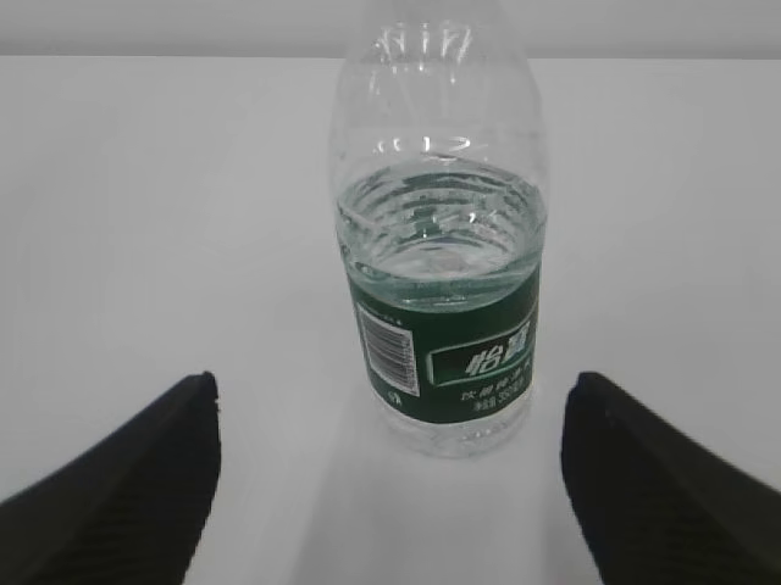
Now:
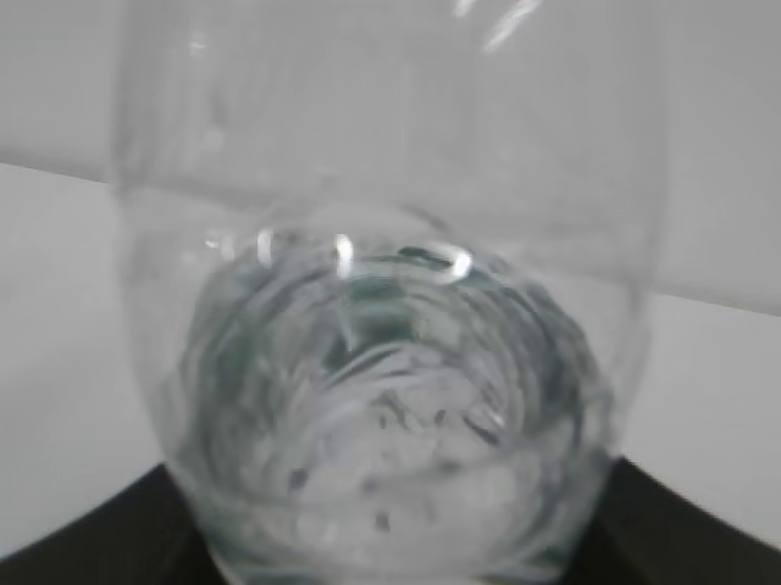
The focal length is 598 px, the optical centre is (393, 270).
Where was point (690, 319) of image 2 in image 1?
[632, 89]
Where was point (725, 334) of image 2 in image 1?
[670, 96]
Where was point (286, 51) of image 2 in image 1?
out of view
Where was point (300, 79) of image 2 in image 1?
out of view
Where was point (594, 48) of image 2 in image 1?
out of view
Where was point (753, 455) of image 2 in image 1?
[705, 205]
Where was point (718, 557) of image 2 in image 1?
on the gripper
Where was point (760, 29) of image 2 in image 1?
out of view
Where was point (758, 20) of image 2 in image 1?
out of view
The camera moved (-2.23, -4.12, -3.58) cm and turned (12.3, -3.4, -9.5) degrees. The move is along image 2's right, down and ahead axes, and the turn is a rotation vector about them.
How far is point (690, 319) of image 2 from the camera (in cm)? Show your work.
Match in image 1: (632, 89)
Lens distortion: small
Without the rotation = (632, 89) rotated by (-12.3, 3.4, 9.5) degrees = (681, 263)
Parallax in y = 263 − 319 = -56 px
Pixels from centre = 263 − 270 = -7 px
Depth = (focal length × move down − pixels from centre × move ahead) / parallax = (598 × (-4.12) − (-7) × (-3.58)) / (-56) = (-2463.76 − 25.06) / (-56) = -2488.82 / (-56) = 44.4 cm
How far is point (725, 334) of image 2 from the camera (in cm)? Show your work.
Match in image 1: (670, 96)
Lens distortion: small
Without the rotation = (670, 96) rotated by (-12.3, 3.4, 9.5) degrees = (720, 276)
Parallax in y = 276 − 334 = -58 px
Pixels from centre = 276 − 270 = 6 px
Depth = (focal length × move down − pixels from centre × move ahead) / parallax = (598 × (-4.12) − 6 × (-3.58)) / (-58) = (-2463.76 − (-21.48)) / (-58) = -2442.28 / (-58) = 42.1 cm
